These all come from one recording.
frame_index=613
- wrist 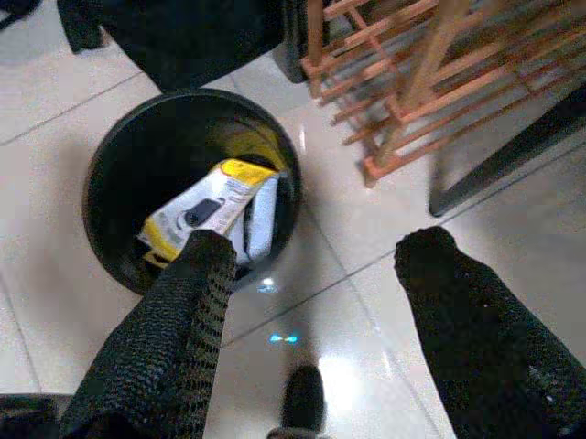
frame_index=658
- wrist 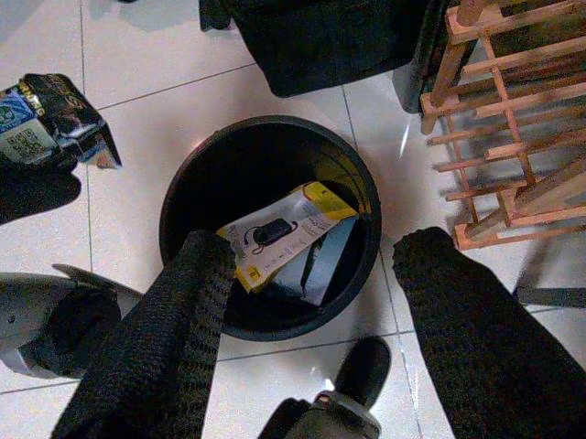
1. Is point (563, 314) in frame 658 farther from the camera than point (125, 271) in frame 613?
yes
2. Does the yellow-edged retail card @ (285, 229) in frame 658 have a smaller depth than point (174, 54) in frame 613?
yes
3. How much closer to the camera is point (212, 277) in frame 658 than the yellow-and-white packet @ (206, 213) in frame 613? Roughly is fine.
42 cm
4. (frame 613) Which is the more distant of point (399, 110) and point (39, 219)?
point (39, 219)
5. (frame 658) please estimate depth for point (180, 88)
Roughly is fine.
73 cm
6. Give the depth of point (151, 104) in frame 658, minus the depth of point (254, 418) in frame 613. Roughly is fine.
17 cm
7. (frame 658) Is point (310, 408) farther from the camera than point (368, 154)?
no
